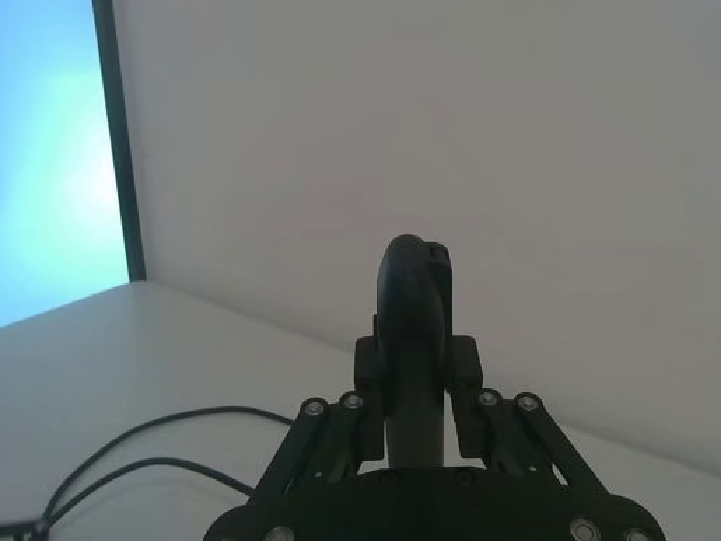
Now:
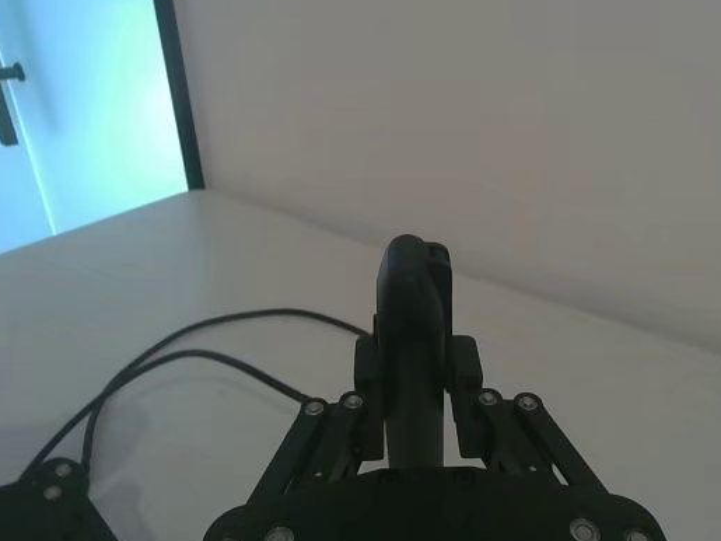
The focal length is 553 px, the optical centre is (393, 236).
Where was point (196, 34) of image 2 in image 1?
[146, 134]
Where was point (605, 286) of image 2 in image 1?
[527, 377]
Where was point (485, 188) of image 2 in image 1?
hidden
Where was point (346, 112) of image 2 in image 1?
[291, 215]
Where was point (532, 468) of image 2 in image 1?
on the gripper
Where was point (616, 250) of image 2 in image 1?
[535, 345]
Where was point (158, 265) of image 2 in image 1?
[102, 362]
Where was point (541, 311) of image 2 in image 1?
hidden
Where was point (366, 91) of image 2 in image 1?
[310, 197]
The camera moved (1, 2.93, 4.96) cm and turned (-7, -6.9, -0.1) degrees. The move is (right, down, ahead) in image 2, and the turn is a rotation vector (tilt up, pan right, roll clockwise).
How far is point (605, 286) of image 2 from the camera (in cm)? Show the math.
In image 1: (527, 377)
Lens distortion: small
With the camera's turn undone = (527, 377) rotated by (7, 6.9, 0.1) degrees = (596, 311)
Disparity in y = 311 - 286 = 25 px
Pixels from centre = 311 - 236 = 75 px
Depth = (focal length * move down - pixels from centre * move ahead) / disparity = (553 * 2.93 - 75 * 4.96) / 25 = (1620.29 - 372) / 25 = 1248.29 / 25 = 49.9 cm
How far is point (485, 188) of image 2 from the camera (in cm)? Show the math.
In image 1: hidden, so can't triangulate
Depth ≈ 53.1 cm
